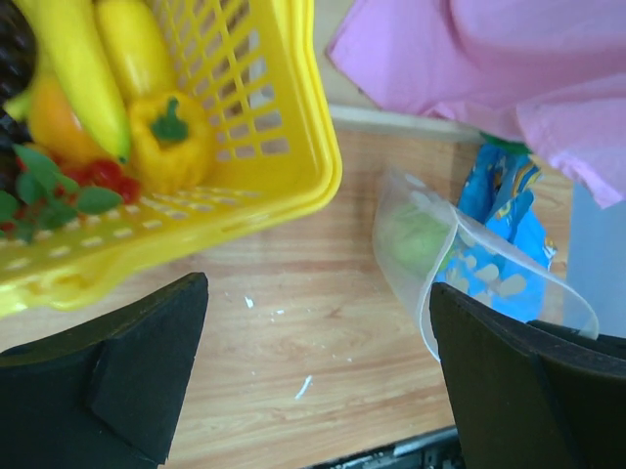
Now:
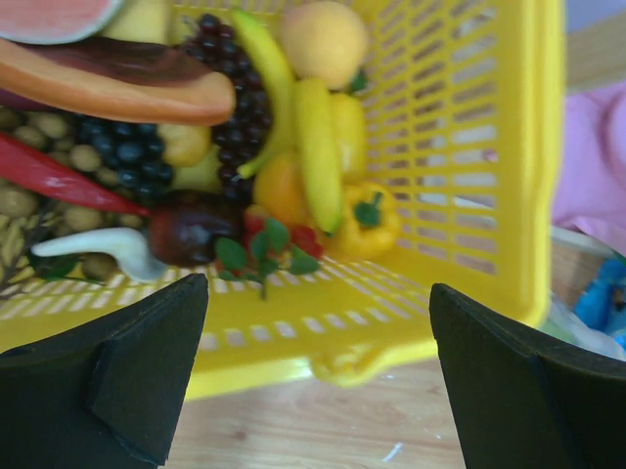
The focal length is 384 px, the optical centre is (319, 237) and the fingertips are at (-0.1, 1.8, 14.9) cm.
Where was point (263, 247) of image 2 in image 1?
[36, 190]
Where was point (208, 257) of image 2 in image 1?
out of view
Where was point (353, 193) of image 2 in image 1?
[144, 108]
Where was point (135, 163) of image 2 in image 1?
out of view
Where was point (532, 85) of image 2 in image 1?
out of view
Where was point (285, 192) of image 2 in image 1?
[60, 123]
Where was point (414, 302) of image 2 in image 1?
[210, 205]
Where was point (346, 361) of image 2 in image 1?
[56, 276]
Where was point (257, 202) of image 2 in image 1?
[35, 143]
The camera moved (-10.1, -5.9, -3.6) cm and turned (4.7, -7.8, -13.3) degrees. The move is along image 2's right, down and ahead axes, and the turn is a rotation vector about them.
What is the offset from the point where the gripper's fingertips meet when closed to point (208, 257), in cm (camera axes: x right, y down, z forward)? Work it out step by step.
Match in image 1: out of view, so can't triangulate
Estimated depth ≈ 34.1 cm
Right of the camera = (x - centre x) * depth / focal length = (208 - 319) * 34.1 / 384 = -9.9 cm
Down from the camera = (y - centre y) * depth / focal length = (257 - 237) * 34.1 / 384 = 1.8 cm
Offset = (right, down, depth) - fingertips = (-9.9, 1.8, 34.1) - (-0.1, 1.8, 14.9) = (-9.8, 0.0, 19.2) cm
Between the fingers? no
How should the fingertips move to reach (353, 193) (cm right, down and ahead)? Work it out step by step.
Match in image 1: (144, 108)
Lens distortion: small
With the camera's turn undone = (144, 108) rotated by (-4.7, 7.8, 13.3) degrees = (235, 119)
Disparity in x = 235 - 353 = -118 px
Pixels from centre = 235 - 319 = -84 px
Depth = (focal length * move right - pixels from centre * move ahead) / disparity = (384 * (-10.1) - (-84) * (-3.6)) / (-118) = (-3878.4 - 302.4) / (-118) = -4180.8 / (-118) = 35.4 cm
Right of the camera = (x - centre x) * depth / focal length = (353 - 319) * 35.4 / 384 = 3.1 cm
Down from the camera = (y - centre y) * depth / focal length = (193 - 237) * 35.4 / 384 = -4.1 cm
Offset = (right, down, depth) - fingertips = (3.1, -4.1, 35.4) - (-0.1, 1.8, 14.9) = (3.2, -5.9, 20.5) cm
Between the fingers? no
